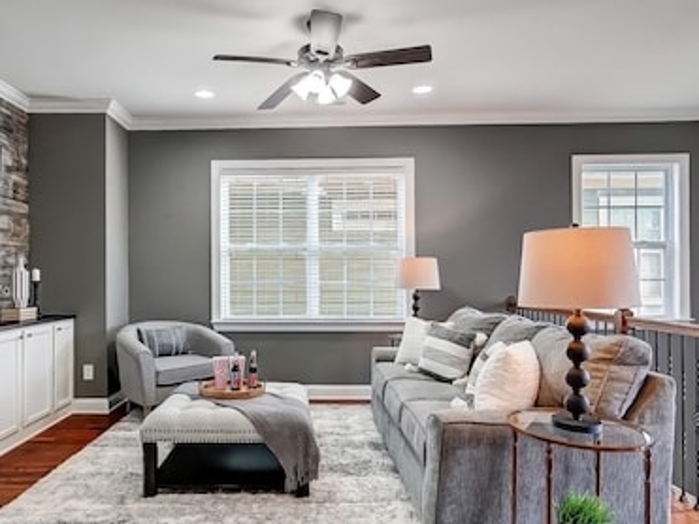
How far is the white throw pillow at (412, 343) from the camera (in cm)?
418.4
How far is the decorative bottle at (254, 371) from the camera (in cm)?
336.8
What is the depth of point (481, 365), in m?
3.311
